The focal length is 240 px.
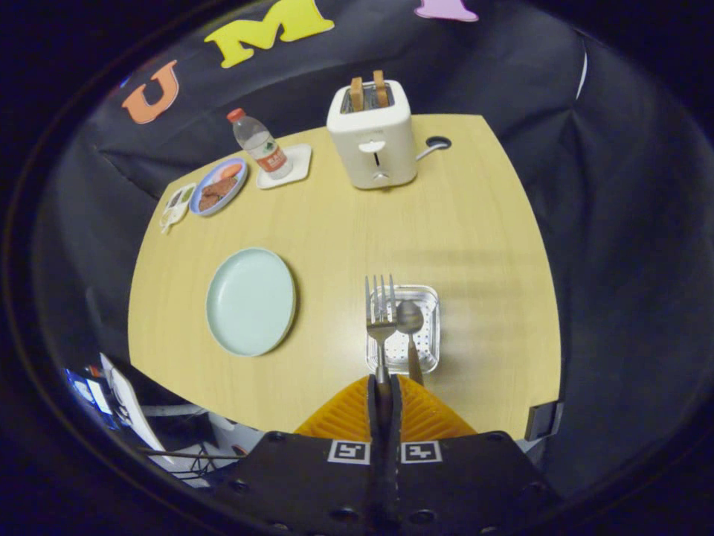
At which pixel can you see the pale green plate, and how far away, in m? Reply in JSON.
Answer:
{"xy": [251, 301], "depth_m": 0.396}

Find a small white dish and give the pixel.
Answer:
(176, 205)

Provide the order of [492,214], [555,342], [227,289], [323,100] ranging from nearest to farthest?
[555,342]
[492,214]
[227,289]
[323,100]

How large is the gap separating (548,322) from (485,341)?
11.2 cm

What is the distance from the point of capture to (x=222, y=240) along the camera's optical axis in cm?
48.1

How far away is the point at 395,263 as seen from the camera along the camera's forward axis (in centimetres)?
36.6

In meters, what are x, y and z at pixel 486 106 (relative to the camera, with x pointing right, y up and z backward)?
(0.358, 0.563, -0.472)

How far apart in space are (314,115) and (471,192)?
55.3 centimetres

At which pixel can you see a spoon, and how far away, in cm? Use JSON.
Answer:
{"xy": [409, 318], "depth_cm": 30.6}

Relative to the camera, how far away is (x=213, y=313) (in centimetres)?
39.4

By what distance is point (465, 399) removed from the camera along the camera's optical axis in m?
0.256

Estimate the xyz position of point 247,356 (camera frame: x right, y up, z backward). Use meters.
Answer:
(-0.183, -0.160, -0.336)

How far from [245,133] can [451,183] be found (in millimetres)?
409

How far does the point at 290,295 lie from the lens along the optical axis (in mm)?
378

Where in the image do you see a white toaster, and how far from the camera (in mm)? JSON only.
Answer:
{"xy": [373, 135], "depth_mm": 284}

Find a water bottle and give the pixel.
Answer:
(260, 144)

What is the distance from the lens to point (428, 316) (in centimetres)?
31.6

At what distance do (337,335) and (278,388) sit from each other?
0.149m

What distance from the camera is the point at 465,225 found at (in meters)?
0.361

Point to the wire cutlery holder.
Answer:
[430, 298]

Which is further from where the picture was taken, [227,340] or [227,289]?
[227,289]

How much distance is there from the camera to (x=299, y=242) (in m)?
0.426

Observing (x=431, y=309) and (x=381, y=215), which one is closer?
(x=431, y=309)
